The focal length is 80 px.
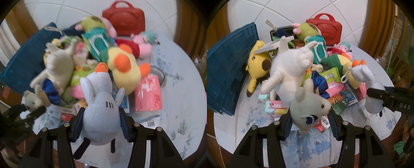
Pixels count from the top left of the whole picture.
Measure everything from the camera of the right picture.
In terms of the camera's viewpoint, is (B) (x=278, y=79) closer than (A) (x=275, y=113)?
Yes

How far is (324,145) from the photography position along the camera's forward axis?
20.9 centimetres

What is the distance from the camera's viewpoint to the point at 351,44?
0.73 m

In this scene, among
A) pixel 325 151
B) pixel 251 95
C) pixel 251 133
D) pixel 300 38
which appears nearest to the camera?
pixel 251 133

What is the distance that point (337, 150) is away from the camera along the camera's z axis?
0.634 feet

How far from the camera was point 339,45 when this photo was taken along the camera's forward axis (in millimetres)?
487

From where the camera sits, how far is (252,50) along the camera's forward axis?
294 mm

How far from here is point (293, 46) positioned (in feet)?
1.08

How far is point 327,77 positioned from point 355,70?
132mm

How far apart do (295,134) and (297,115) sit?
19.4 centimetres

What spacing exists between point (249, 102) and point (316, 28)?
505mm

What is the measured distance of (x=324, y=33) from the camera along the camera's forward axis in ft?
1.64

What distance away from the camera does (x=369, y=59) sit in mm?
548

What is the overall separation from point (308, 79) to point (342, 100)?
0.20 metres

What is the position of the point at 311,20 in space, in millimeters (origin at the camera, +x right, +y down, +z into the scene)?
(7, -518, 450)

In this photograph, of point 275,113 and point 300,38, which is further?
point 300,38

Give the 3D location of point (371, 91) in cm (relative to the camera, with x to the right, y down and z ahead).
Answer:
(11.4, 0.9, 11.5)
